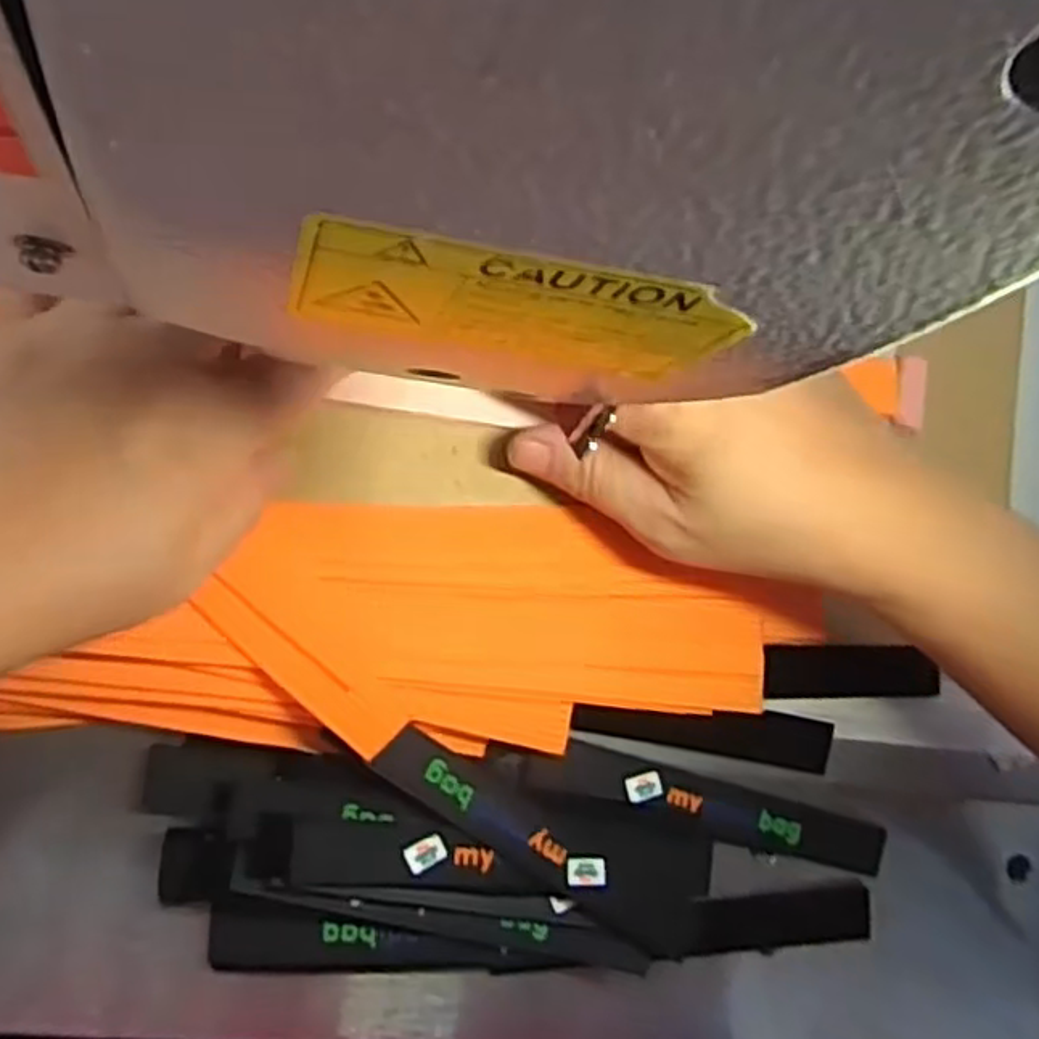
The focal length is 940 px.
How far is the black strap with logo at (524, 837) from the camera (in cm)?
29.8
